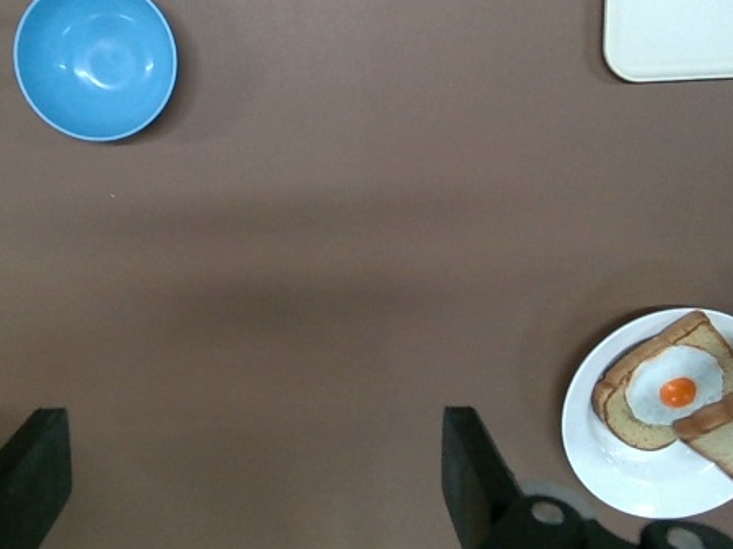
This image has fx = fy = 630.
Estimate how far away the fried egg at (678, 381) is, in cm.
57.8
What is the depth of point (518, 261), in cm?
61.1
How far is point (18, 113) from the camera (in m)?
0.578
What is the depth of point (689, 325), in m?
0.581
